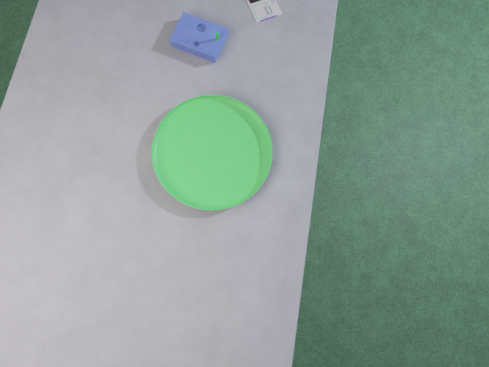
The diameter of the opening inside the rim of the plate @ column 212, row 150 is 199 mm.
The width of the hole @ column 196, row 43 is 11 mm.
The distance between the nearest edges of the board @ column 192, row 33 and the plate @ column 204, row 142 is 70 mm.
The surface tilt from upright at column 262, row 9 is 90 deg.
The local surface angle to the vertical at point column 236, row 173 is 90 deg.
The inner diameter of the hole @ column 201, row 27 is 17 mm.
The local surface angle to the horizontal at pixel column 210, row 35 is 0 deg.
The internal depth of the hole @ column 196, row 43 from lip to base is 4 mm.
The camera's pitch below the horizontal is 78 deg.
